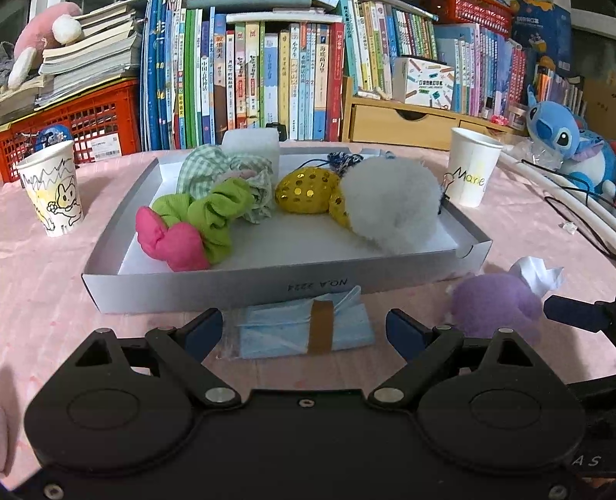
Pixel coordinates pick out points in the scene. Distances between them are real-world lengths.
How much distance lies between point 87,153 and point 394,75, point to point? Roughly is fine. -> About 61 cm, straight-line.
what is distance of point 394,75 to the camera
Roughly is fine. -> Close to 50 cm.
Can you measure point 197,277 to point 422,304? Roughly is fine. -> Around 15 cm.
Looking at this photo, would you say point 197,277 is nearer to the camera than point 463,205? Reply YES or NO. -> YES
how much further back is point 87,153 compared to point 285,255
Roughly is fine. -> Something like 17 cm.
